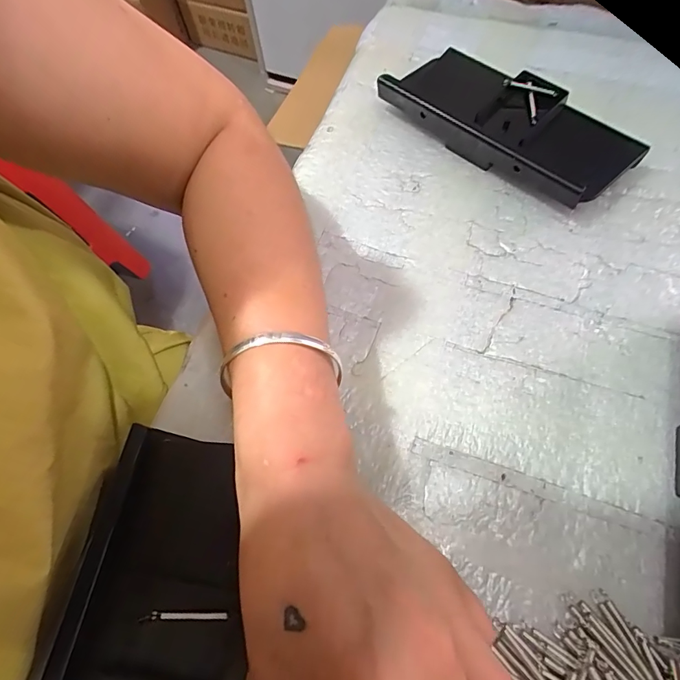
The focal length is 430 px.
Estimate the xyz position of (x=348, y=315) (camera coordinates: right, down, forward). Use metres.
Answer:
(0.005, -0.016, 0.272)

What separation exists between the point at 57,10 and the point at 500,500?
11.14 inches

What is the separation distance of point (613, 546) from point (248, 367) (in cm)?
19.6

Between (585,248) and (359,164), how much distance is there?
0.544ft

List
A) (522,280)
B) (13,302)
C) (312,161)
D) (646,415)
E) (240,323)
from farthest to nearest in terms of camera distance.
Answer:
(312,161)
(522,280)
(646,415)
(240,323)
(13,302)

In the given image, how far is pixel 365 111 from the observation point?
1.133ft

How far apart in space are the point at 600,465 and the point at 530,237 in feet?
0.48

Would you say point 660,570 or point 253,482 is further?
point 660,570

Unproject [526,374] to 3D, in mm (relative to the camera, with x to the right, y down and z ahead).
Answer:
(107, 20, 247)

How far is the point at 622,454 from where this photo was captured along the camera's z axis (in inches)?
8.93

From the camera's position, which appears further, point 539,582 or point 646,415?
point 646,415

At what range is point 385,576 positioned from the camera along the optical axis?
0.15 m

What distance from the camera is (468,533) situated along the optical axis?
216 mm

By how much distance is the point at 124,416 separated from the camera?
0.27 meters

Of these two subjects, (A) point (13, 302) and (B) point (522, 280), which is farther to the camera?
(B) point (522, 280)

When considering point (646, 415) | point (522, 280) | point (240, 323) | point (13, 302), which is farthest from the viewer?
point (522, 280)

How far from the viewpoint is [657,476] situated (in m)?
0.22

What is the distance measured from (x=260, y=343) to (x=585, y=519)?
0.603 ft

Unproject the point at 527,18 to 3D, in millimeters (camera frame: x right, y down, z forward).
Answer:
(164, -281, 378)

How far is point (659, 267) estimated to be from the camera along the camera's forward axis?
0.886 feet

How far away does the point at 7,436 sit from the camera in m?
0.14

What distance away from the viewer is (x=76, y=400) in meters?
0.21

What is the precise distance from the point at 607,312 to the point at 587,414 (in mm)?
67
